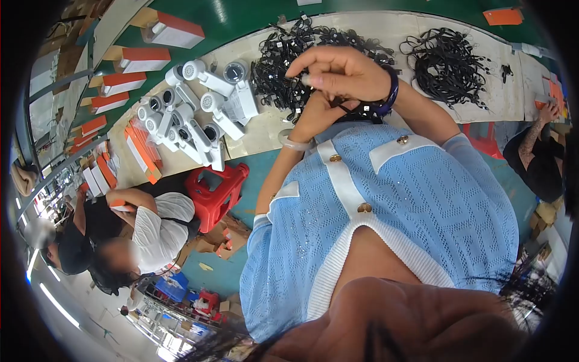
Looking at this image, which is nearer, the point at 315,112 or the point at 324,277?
the point at 324,277

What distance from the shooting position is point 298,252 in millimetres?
208

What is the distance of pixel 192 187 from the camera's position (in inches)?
42.28

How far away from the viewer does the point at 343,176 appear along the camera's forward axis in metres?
0.225

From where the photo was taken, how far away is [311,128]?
0.324 meters

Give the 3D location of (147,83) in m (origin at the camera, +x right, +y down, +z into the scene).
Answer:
(-0.558, -0.347, 0.474)

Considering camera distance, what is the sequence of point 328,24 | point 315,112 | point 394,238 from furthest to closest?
point 328,24 → point 315,112 → point 394,238

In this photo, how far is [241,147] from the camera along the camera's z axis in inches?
22.02

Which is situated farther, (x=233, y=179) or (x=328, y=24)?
(x=233, y=179)

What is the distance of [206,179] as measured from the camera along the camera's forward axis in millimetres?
1494

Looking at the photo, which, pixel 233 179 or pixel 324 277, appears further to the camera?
pixel 233 179

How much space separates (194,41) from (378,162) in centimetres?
57.5

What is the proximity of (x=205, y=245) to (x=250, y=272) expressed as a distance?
2.012m

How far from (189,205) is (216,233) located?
919 mm

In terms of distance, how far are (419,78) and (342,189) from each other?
42.7 cm

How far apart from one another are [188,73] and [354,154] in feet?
1.576

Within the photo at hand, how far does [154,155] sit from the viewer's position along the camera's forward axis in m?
0.571

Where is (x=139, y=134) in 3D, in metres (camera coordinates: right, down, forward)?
(-0.595, -0.155, 0.519)

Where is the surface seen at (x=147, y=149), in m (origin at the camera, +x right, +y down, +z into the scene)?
(-0.563, -0.099, 0.546)

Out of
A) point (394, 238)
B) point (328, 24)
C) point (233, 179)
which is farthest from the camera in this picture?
point (233, 179)

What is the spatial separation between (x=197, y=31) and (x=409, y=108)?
558 millimetres

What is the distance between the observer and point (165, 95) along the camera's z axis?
17.24 inches

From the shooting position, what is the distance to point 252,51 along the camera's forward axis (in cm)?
40.9
